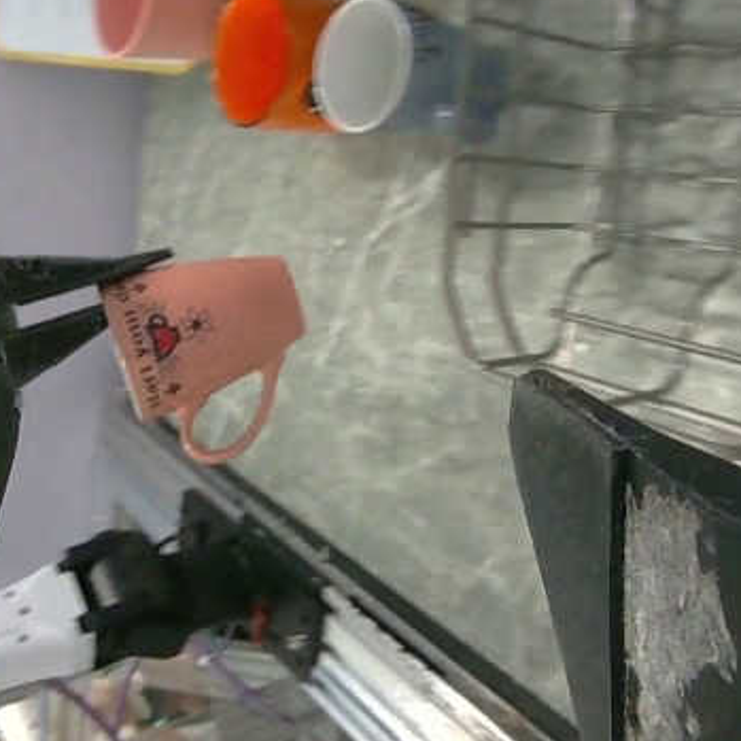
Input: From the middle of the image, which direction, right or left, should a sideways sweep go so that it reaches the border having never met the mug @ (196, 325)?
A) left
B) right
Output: B) right
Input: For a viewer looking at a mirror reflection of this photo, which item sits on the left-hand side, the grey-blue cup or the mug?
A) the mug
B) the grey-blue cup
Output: B) the grey-blue cup
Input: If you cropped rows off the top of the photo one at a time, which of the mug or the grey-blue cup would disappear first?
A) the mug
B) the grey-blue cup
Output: B) the grey-blue cup
